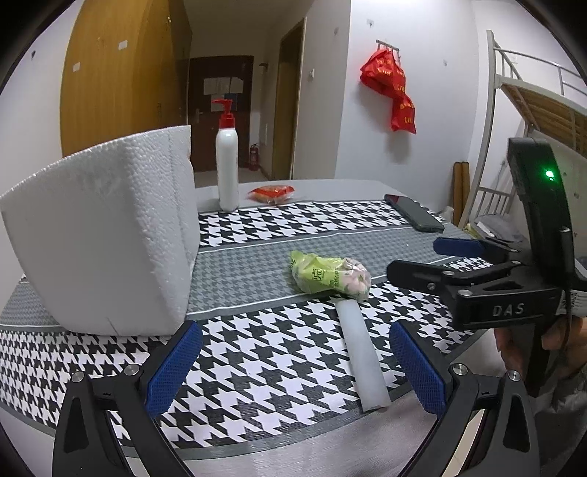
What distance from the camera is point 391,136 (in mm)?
1347

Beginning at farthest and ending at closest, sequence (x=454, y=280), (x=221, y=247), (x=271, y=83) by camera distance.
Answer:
(x=271, y=83) → (x=221, y=247) → (x=454, y=280)

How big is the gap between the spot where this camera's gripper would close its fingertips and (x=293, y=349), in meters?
0.063

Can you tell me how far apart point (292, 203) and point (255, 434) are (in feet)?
1.248

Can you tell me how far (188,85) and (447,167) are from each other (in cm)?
374.0

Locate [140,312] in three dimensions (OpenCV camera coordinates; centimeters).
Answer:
(-12.3, 4.5, 14.5)

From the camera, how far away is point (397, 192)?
0.576 m

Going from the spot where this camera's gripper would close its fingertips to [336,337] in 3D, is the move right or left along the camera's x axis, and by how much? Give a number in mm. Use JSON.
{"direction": "right", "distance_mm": 37}

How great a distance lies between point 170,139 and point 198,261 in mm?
155

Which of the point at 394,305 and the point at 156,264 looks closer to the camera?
the point at 156,264

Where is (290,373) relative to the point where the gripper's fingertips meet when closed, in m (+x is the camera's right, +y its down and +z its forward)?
(-0.003, 0.056, 0.026)

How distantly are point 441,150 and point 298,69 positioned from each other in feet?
5.016

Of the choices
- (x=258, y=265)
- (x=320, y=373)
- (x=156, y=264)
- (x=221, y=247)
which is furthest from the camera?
(x=221, y=247)

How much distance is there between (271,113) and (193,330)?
10.332 feet

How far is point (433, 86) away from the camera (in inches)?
45.81

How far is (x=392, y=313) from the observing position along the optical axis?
8.40 inches

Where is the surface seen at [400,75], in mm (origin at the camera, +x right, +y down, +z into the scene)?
(672, -1151, 981)

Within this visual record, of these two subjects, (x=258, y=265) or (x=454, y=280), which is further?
(x=258, y=265)

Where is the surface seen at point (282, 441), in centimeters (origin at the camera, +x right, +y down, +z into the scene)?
(-0.9, 12.2, 11.0)

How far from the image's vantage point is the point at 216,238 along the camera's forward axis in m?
0.311

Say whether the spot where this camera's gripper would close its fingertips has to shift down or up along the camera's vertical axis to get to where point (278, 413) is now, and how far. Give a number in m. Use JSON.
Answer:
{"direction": "down", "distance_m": 0.075}

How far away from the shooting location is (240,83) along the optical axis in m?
2.802

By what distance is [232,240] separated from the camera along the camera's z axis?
31.0 cm

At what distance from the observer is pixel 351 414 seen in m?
0.128

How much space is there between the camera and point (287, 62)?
1.953 meters

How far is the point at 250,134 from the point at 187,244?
12.512ft

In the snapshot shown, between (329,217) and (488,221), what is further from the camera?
(488,221)
